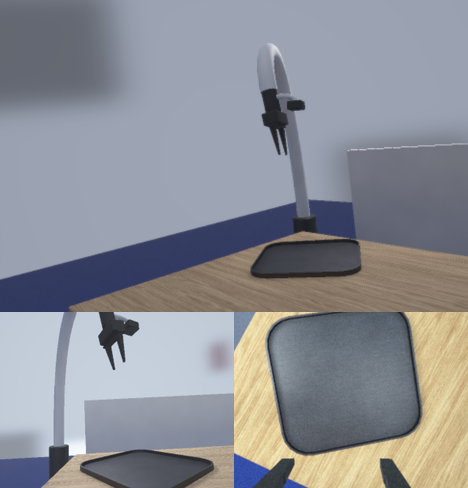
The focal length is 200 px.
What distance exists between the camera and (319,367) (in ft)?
1.281

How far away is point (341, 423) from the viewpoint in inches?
16.08

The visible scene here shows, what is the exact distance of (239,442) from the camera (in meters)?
0.398

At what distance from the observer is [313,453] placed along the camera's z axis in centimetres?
40.2

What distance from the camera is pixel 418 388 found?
0.403 m

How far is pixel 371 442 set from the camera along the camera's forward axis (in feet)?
1.340

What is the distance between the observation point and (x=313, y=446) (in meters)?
0.409

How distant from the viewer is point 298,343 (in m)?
0.381

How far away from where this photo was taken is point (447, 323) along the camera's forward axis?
0.406m
